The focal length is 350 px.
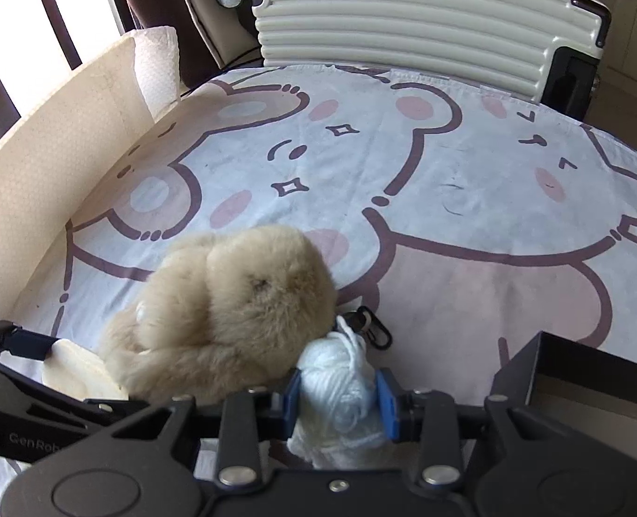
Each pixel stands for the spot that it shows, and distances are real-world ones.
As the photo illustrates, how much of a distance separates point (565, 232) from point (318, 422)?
265mm

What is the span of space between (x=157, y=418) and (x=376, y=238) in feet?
0.707

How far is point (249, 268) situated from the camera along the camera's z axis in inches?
6.71

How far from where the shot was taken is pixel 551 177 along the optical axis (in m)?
0.287

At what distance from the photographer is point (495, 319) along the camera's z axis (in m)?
0.212

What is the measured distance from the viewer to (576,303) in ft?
0.685

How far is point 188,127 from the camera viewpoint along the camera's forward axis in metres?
0.425

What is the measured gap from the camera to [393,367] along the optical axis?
0.205m

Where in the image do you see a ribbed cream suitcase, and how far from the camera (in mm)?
(419,23), 357 mm

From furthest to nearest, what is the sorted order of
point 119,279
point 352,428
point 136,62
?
1. point 136,62
2. point 119,279
3. point 352,428

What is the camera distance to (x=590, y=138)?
1.040 feet

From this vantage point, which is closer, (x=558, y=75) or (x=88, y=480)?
(x=88, y=480)

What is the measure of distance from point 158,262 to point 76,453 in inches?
9.90

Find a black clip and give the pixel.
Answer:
[375,326]

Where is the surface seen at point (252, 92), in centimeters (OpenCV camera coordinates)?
(-9.5, -23.5, 44.6)

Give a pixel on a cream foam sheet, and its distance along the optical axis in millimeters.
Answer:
(55,163), 325 millimeters

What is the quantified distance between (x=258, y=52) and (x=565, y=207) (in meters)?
0.545

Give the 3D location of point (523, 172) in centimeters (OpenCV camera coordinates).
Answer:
(20.0, -9.0, 29.4)

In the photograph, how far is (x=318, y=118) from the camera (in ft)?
1.238

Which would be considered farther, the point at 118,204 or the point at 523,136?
the point at 118,204

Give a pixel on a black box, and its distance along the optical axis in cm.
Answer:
(615,387), 13.4 cm
